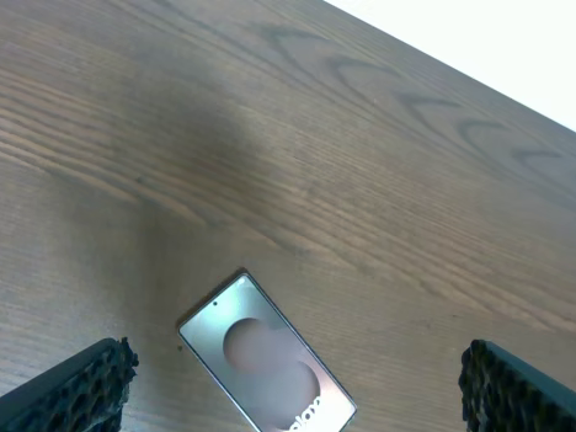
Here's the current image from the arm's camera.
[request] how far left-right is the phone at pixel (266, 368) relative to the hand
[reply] Measured sideways from the fingers, the position of the phone at pixel (266, 368) is 0.028 metres left.
